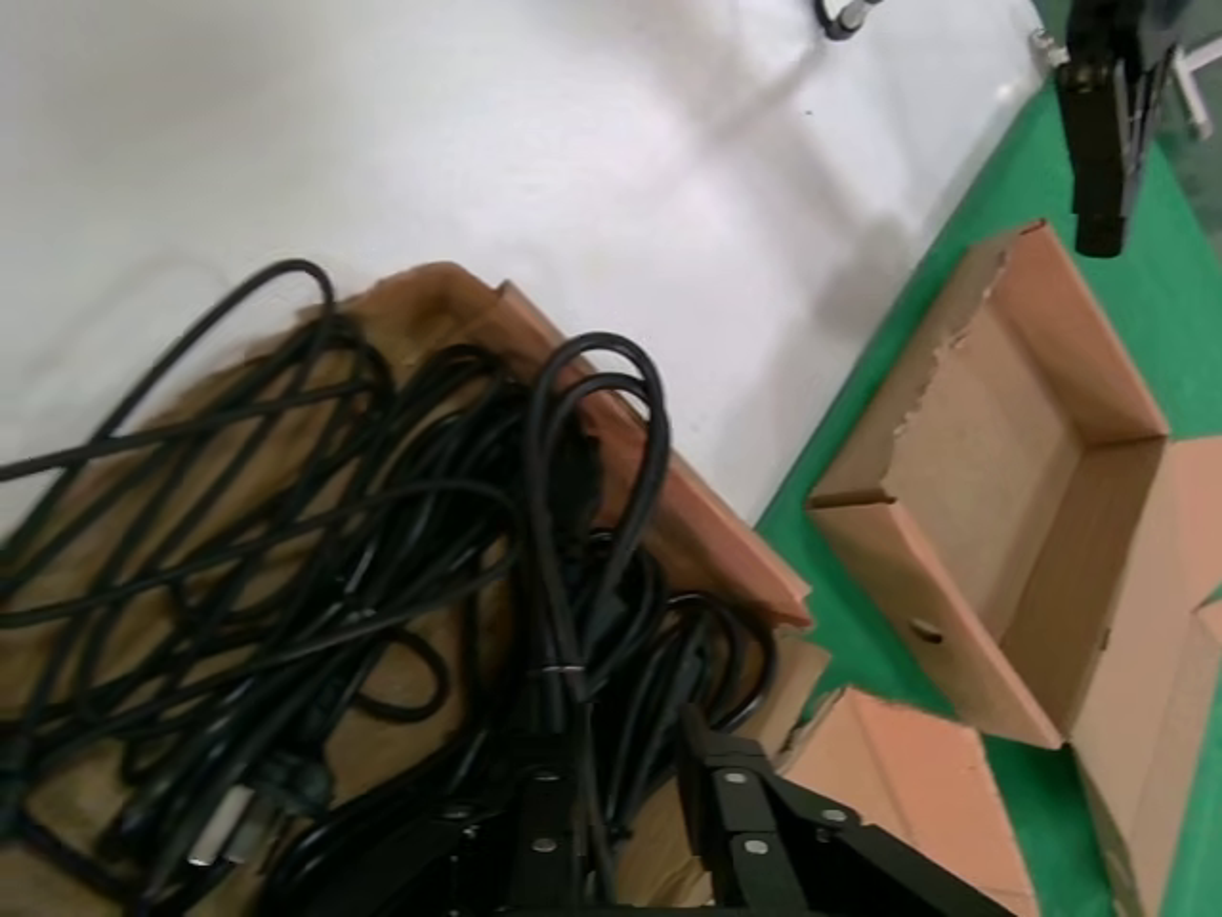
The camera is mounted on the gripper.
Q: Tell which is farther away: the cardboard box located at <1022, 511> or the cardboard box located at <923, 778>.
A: the cardboard box located at <1022, 511>
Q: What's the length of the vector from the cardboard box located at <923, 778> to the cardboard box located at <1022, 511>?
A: approximately 214 mm
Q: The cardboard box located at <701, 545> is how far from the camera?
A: approximately 314 mm
